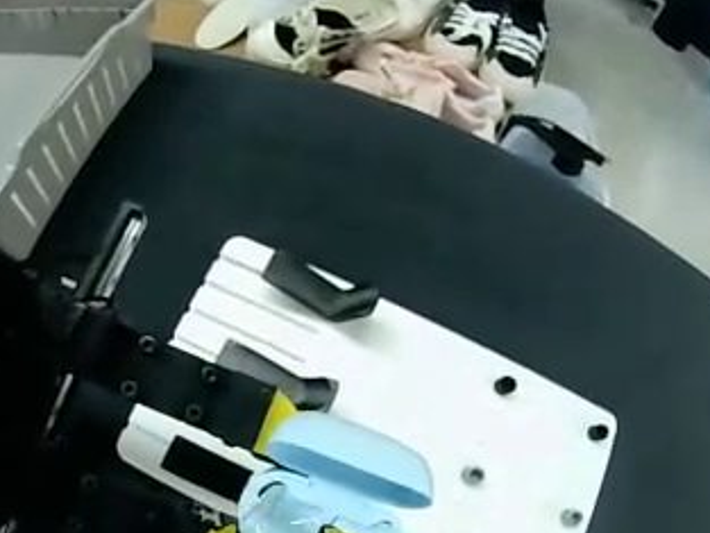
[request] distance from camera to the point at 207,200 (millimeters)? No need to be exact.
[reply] 328 mm
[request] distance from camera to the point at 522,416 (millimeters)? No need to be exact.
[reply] 286 mm
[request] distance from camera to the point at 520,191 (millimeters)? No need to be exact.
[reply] 373 mm
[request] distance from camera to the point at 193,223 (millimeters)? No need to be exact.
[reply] 319 mm
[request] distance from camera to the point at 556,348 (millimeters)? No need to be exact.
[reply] 319 mm
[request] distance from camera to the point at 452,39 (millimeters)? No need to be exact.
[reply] 751 mm
